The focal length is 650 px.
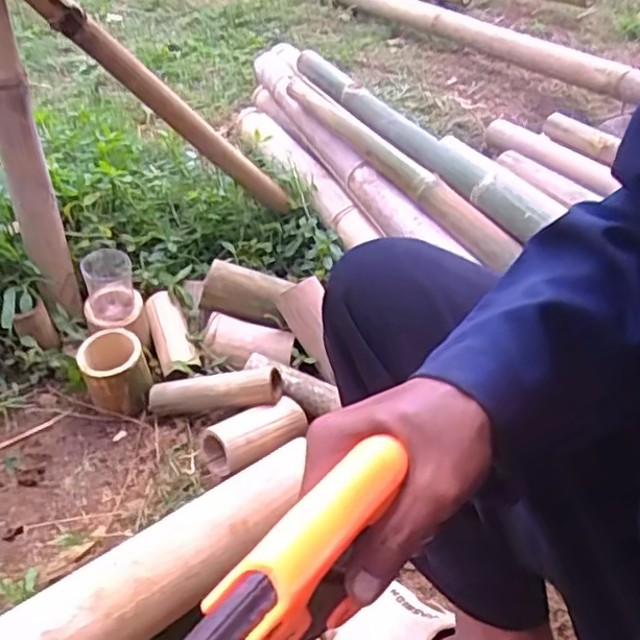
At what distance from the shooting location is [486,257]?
0.877 m

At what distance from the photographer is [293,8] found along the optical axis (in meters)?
1.940

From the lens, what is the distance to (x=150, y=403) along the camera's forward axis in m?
0.878

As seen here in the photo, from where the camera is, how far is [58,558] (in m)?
0.700

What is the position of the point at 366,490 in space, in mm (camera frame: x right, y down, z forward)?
(21, 76, 292)

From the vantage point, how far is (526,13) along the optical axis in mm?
2056

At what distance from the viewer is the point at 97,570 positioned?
610 millimetres

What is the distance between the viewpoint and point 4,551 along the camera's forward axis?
2.393 feet

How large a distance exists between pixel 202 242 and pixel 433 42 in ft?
3.659

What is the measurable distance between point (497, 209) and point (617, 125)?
0.814 m

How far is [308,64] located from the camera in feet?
4.120

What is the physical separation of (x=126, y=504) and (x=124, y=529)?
0.130 ft

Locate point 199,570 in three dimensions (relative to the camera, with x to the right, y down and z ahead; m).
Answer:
(-0.115, 0.240, 0.633)

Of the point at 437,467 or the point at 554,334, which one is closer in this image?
the point at 437,467

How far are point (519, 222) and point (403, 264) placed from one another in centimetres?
40.0

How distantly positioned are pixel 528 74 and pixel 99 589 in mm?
1614

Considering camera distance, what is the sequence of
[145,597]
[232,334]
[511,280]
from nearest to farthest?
[511,280] < [145,597] < [232,334]

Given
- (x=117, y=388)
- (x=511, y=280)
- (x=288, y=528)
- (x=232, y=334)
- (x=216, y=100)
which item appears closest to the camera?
(x=288, y=528)

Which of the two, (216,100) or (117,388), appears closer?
(117,388)

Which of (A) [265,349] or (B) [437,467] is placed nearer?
(B) [437,467]

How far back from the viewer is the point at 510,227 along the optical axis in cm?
86.3

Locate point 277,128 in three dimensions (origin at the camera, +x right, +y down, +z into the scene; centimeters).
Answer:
(-8.2, -36.9, 125.2)

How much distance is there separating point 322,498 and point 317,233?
0.788 meters
